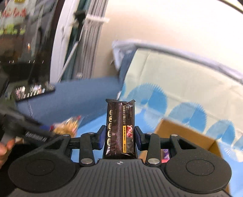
Operator: The box at <182, 133> or the dark brown snack bar at <120, 121>, farther from camera?
Robot: the box
Operator: Give me the direct distance from the box at <182, 133> to the dark brown snack bar at <120, 121>. Use cm. Round it.
Robot: 40 cm
Operator: Of the two, pixel <41, 52> and pixel <196, 183>, which one is farther back?
Robot: pixel <41, 52>
